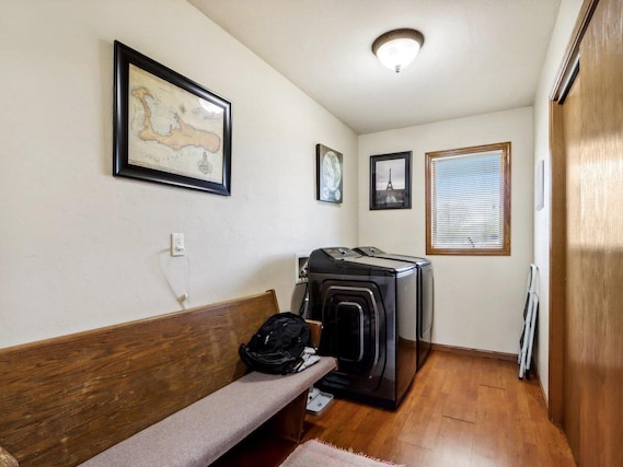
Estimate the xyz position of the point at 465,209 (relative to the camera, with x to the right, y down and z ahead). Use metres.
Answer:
(1.63, -0.25, 3.40)

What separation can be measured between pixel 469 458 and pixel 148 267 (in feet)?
6.48

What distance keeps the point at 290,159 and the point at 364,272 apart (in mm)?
1103

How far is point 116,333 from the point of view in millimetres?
1333

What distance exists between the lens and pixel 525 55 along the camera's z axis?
2.25m

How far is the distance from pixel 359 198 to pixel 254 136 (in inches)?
78.1

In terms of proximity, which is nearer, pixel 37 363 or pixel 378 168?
pixel 37 363

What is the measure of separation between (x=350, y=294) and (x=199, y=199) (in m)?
1.25

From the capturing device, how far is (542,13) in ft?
6.01

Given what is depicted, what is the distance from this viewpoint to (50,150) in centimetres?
119

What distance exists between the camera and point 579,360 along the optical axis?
1584 mm

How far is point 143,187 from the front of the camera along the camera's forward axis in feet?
5.00

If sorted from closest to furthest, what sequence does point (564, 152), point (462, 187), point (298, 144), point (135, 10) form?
1. point (135, 10)
2. point (564, 152)
3. point (298, 144)
4. point (462, 187)

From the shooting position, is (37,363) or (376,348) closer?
(37,363)

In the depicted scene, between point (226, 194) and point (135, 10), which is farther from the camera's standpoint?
point (226, 194)

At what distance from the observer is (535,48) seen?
85.6 inches

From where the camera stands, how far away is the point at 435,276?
11.5 feet

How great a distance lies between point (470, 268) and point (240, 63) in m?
2.87

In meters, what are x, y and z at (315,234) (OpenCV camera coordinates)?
(0.04, 0.01, 3.00)

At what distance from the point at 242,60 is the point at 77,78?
1126 mm

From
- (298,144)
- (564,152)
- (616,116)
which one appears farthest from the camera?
(298,144)

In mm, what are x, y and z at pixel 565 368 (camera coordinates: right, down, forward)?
(1520, 807, 1940)

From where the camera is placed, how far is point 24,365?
3.50 ft
